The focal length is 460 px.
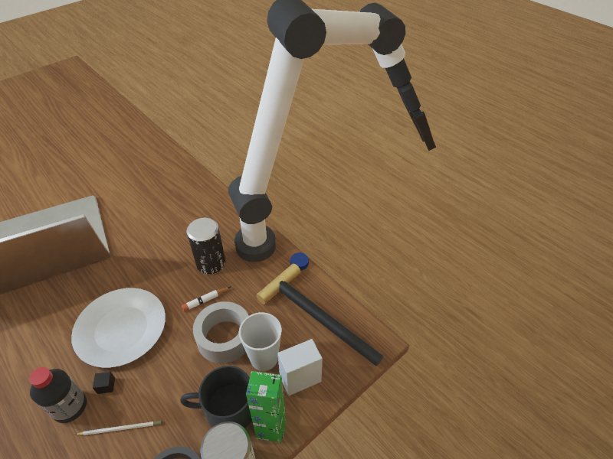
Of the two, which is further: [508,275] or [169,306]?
[508,275]

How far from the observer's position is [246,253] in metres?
1.027

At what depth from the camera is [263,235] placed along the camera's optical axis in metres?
1.024

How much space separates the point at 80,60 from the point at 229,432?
1537mm

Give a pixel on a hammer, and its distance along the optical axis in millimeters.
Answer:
[316,313], 931 millimeters

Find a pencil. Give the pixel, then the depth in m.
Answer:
[120,428], 0.796 m

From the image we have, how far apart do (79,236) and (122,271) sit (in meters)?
0.144

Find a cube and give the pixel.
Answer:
(103, 382)

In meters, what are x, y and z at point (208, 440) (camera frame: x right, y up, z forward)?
(-0.145, -0.313, 0.683)

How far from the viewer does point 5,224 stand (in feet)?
3.654

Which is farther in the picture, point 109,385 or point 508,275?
point 508,275

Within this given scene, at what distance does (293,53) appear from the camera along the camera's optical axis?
0.728 meters

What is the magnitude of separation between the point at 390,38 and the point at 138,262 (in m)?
0.722

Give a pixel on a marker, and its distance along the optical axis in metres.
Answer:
[203, 299], 0.966 metres

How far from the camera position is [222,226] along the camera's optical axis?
1.126m

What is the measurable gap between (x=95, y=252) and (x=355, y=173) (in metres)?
1.883

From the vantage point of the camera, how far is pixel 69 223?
0.866m

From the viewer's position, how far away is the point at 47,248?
2.983 feet

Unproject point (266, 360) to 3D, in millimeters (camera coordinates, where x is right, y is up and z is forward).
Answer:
(-73, -238, 832)

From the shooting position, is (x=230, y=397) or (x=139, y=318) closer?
(x=230, y=397)

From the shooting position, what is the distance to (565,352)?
75.63 inches
